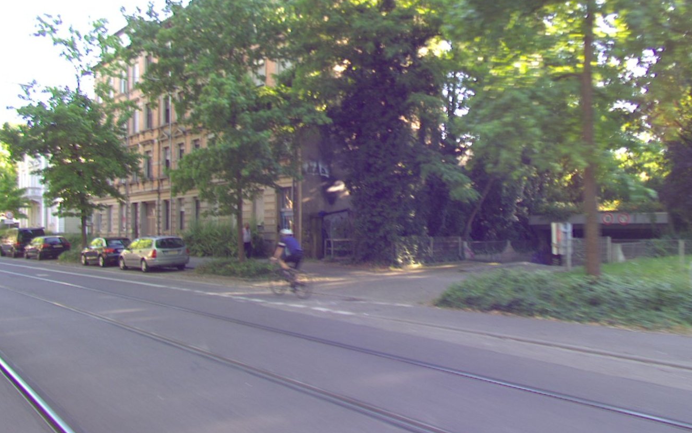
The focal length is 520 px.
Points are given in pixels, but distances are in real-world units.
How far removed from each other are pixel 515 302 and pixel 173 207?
29.4 meters

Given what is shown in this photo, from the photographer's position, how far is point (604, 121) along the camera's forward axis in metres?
9.65

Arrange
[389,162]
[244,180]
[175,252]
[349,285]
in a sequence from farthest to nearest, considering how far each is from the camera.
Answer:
[175,252], [389,162], [244,180], [349,285]

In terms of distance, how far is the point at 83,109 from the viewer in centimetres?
3100

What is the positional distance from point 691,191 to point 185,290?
2218cm

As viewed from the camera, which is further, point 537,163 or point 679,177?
point 679,177

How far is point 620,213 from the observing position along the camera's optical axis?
86.6 feet

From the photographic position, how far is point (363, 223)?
21.3m

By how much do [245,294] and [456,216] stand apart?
13.7m

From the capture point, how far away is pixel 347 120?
21485 millimetres

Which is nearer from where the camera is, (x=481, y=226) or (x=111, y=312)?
(x=111, y=312)

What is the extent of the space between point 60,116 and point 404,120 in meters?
18.4

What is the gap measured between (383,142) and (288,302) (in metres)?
10.5

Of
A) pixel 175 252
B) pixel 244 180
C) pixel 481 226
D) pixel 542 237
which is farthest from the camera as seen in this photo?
pixel 542 237

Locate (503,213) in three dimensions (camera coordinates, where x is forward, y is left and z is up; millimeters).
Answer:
(26355, -8116, 162)

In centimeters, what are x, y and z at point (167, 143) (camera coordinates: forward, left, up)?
(3609, 1188, 471)

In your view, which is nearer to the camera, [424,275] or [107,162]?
[424,275]

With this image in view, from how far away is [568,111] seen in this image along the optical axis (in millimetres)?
10599

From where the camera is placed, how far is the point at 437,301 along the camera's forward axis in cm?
1104

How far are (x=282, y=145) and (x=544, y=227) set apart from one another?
1637 cm

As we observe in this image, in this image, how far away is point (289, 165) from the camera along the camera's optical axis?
22762 mm

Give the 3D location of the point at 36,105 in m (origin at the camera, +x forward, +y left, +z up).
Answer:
(28.83, 16.14, 5.66)

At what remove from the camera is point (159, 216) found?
36.7 meters
